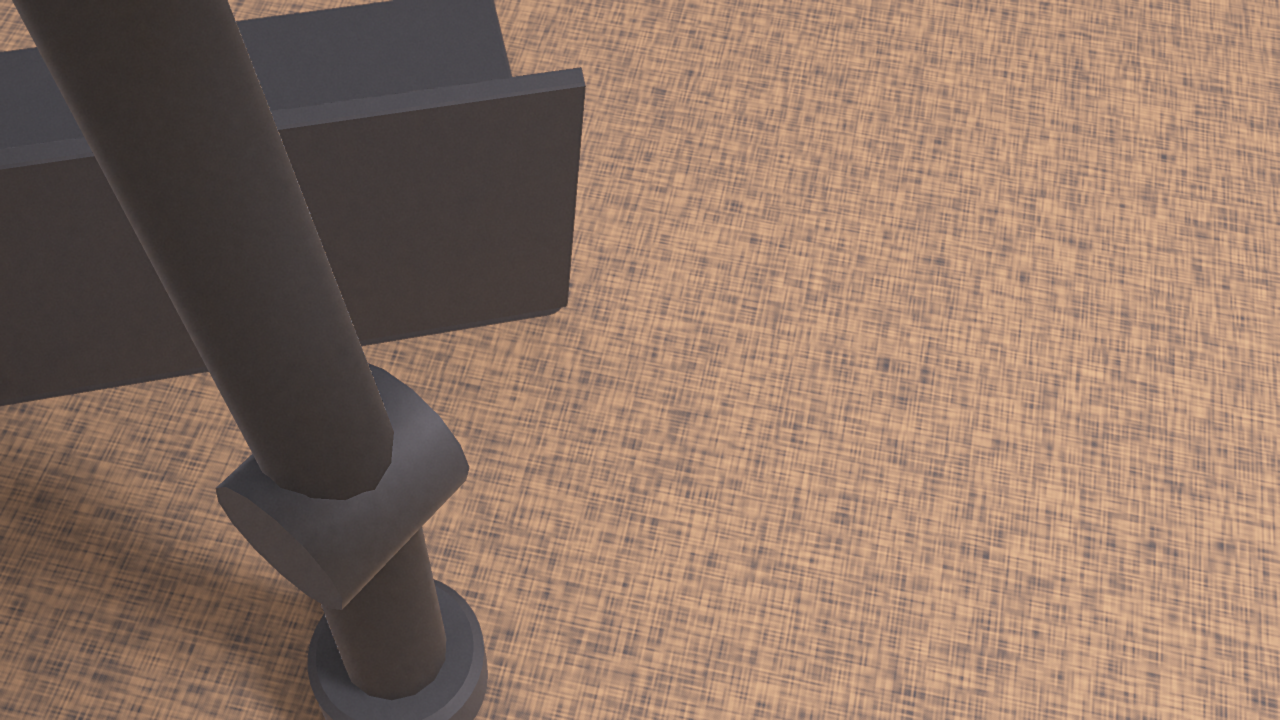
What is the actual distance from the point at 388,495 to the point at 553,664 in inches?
7.86

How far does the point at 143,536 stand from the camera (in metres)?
0.640

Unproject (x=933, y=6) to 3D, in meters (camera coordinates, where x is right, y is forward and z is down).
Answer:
(0.174, 0.845, -0.210)

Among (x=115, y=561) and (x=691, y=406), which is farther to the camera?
(x=691, y=406)

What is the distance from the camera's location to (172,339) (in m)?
0.644

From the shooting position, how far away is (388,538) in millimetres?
444

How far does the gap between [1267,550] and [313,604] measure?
1.421 feet

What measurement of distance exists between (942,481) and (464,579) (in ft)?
0.744

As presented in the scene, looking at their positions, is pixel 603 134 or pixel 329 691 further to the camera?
pixel 603 134

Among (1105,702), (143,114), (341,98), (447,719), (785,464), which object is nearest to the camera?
(143,114)

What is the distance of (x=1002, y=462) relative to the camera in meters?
0.675

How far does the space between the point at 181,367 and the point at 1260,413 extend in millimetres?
522

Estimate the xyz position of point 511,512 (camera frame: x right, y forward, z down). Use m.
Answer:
(-0.059, 0.653, 0.070)

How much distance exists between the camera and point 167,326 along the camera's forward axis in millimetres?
630

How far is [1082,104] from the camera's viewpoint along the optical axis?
805 millimetres

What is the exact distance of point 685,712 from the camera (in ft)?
1.979

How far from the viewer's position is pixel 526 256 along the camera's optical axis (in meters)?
0.641
